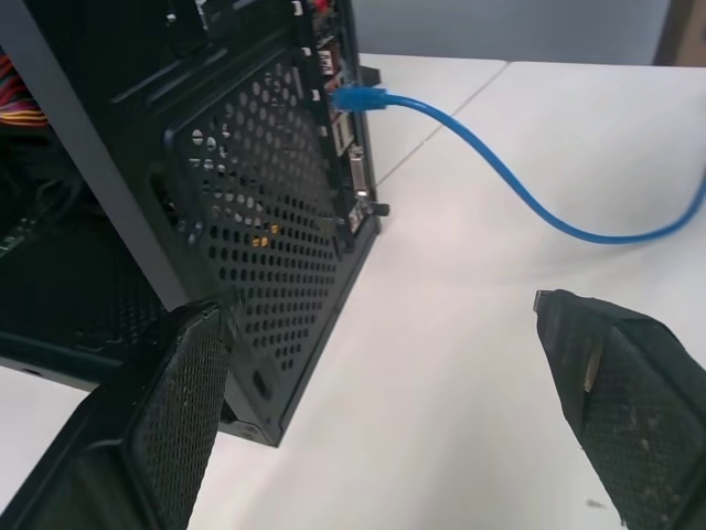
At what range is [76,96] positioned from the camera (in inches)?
4.14

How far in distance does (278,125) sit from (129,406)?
0.158m

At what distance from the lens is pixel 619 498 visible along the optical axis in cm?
7.0

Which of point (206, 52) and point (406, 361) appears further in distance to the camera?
point (406, 361)

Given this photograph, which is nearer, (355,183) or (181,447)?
(181,447)

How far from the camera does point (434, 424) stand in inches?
8.66

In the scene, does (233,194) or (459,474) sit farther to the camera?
(459,474)

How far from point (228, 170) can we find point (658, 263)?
0.264 metres

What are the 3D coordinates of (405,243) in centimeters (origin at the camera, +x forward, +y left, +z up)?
(33.2, -4.0, 1.9)

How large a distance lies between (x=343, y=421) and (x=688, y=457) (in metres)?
0.189

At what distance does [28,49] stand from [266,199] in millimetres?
100

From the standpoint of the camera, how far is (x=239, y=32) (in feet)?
0.532

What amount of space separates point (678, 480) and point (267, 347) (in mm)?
167

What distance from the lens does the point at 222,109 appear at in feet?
0.514

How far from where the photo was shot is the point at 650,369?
64 millimetres

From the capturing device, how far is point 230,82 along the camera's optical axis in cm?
16.0

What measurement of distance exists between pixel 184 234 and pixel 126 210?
21mm

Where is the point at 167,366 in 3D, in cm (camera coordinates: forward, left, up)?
(6.7, 2.9, -1.5)

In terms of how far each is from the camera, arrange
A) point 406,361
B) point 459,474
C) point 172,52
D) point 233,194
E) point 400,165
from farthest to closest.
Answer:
point 400,165 > point 406,361 > point 459,474 > point 233,194 > point 172,52

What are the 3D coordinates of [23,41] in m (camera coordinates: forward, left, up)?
(0.100, 0.077, 0.053)

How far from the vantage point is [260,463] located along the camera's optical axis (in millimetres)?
219

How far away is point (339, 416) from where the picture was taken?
23.2 cm

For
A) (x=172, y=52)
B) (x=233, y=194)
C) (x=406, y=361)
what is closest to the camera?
(x=172, y=52)
